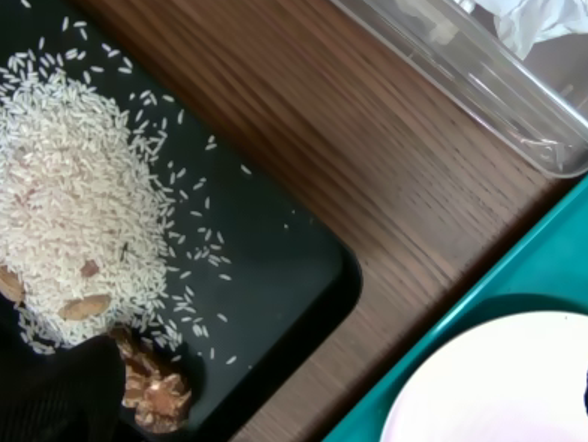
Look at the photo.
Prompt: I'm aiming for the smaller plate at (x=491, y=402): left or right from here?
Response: Right.

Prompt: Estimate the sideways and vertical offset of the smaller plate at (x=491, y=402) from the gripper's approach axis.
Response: 8.0 centimetres to the right and 16.7 centimetres down.

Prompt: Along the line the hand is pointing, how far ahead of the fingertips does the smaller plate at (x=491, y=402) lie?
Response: About 13.3 centimetres.

